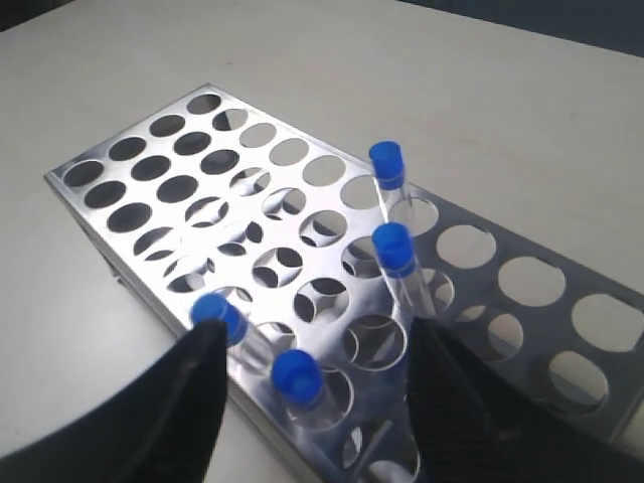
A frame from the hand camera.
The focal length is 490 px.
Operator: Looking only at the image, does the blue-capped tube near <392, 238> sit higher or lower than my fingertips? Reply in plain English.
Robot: In the image, the blue-capped tube near <392, 238> appears higher than the fingertips.
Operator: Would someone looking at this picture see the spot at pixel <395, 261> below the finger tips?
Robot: No.
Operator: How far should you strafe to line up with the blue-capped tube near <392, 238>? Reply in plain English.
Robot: Seen from the wrist camera, the blue-capped tube near <392, 238> is offset from the fingertips by 2.2 centimetres right.
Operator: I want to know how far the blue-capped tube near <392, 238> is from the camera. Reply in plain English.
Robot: From the lens, the blue-capped tube near <392, 238> is about 14.7 centimetres away.
